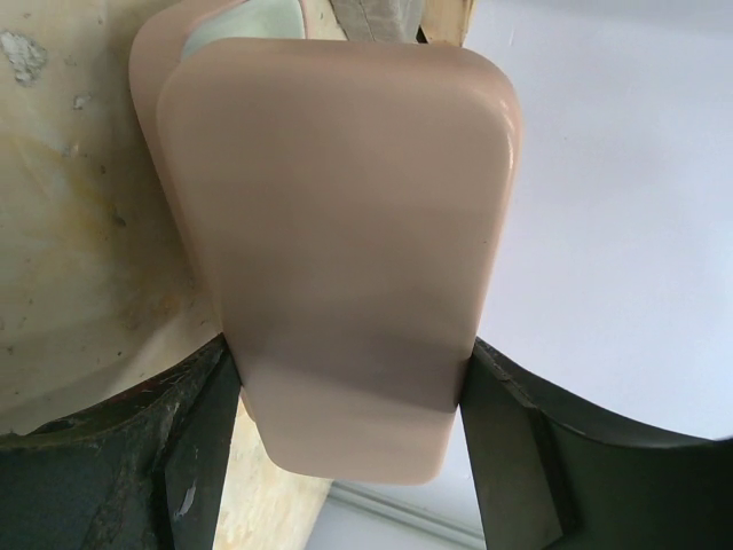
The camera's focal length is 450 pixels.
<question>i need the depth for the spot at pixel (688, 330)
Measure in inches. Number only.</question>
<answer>23.2</answer>
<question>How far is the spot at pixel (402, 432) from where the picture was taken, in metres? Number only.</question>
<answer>0.141</answer>
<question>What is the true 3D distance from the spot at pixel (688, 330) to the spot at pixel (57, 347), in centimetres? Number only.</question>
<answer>69.8</answer>
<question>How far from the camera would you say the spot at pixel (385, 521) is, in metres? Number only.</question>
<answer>0.772</answer>
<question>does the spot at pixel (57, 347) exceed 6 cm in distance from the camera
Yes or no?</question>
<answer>yes</answer>
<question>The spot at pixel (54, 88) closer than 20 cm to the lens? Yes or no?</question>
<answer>yes</answer>
